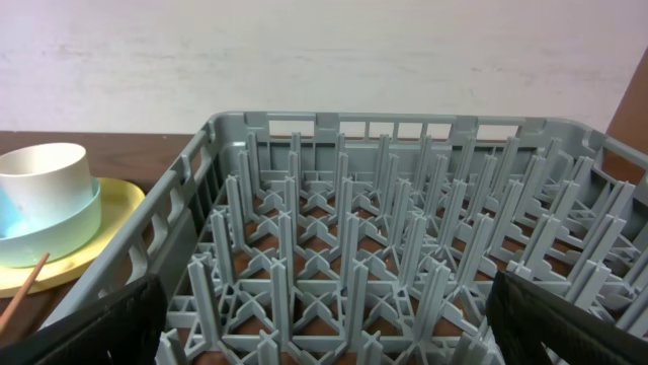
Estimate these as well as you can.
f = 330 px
Can you tell me which way the gripper should slide sideways to avoid the chopstick at [34, 274]? -> right
Looking at this image, would you say the large grey plastic rack at [322, 284] sits more than 33 centimetres from the gripper's fingertips in a direct line? (Y/N) -> N
